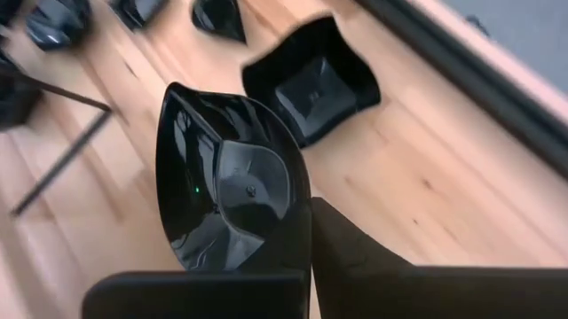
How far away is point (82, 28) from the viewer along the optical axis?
1.118ft

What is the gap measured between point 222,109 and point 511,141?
8.02 inches

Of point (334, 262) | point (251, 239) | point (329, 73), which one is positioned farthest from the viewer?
point (329, 73)

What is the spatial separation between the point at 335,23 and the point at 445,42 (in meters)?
0.08

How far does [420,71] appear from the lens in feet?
0.74

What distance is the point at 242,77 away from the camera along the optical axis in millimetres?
235

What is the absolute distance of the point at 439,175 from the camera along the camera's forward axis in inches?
8.46

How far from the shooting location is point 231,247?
13.1 centimetres

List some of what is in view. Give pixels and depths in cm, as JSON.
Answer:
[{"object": "glossy black leaf-shaped plate", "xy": [232, 191], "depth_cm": 13.4}]

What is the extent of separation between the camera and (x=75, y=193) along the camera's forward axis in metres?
0.33

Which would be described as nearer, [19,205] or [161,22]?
[161,22]

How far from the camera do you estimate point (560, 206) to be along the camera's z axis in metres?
0.19

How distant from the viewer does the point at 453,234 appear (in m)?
0.21

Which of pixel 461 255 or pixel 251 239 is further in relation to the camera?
pixel 461 255

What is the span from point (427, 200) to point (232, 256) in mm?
158

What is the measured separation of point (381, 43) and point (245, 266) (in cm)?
23.1

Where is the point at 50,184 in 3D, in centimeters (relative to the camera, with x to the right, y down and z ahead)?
(-27.6, 2.7, 33.9)

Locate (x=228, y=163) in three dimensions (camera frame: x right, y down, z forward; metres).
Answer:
(-0.025, 0.001, 0.134)
